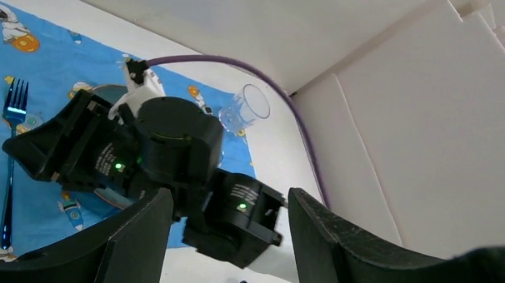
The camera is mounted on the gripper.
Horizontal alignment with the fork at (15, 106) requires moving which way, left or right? left
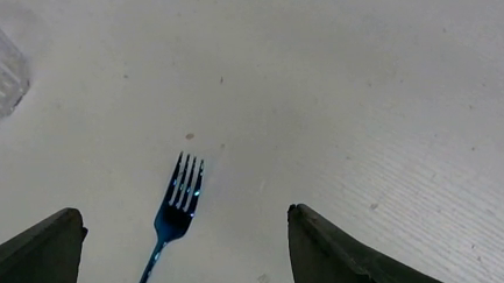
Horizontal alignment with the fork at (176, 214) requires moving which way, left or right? left
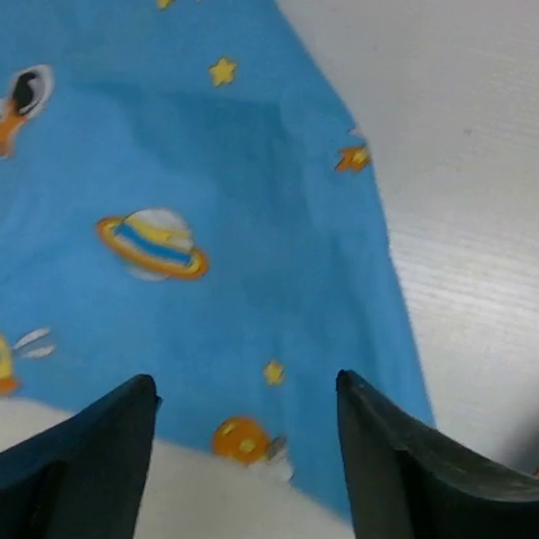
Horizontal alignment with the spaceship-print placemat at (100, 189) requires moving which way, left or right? left
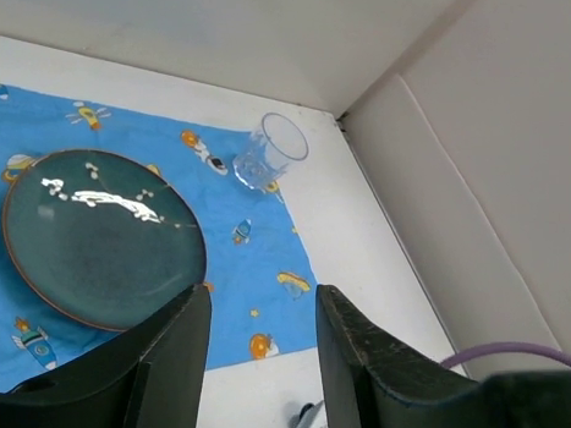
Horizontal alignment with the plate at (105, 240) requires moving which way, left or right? left
